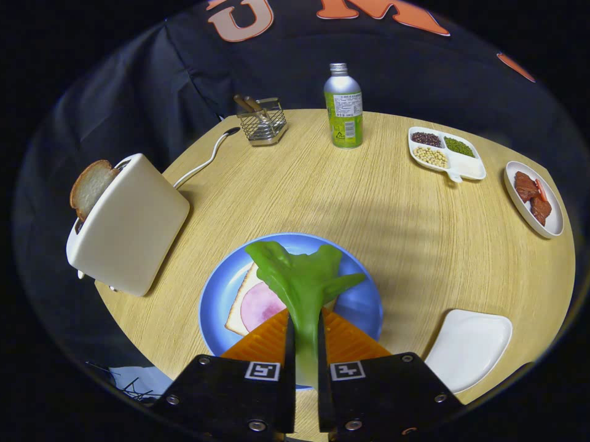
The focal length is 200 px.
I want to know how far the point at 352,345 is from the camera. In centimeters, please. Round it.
8

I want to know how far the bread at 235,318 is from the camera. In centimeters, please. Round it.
19

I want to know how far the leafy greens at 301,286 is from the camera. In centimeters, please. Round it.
14

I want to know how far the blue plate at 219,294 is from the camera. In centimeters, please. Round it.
22

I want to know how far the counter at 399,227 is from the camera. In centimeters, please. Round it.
24

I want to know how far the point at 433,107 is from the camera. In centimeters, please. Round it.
37

